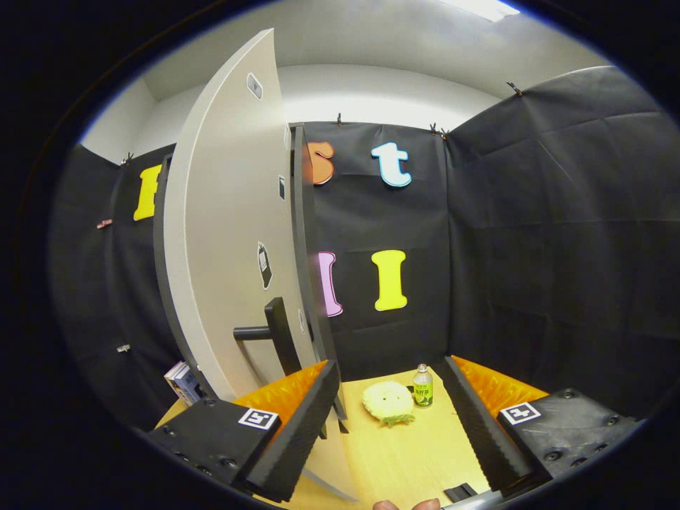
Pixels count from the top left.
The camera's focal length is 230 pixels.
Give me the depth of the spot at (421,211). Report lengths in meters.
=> 1.015 meters.
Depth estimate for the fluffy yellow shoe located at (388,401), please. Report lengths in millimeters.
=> 532 millimeters.
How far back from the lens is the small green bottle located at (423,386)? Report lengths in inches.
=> 21.3 inches.
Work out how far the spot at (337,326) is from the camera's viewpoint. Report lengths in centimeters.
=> 95.0 centimeters.
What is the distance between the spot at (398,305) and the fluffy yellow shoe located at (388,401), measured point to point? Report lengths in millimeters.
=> 539 millimeters.
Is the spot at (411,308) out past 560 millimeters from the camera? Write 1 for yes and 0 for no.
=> 1
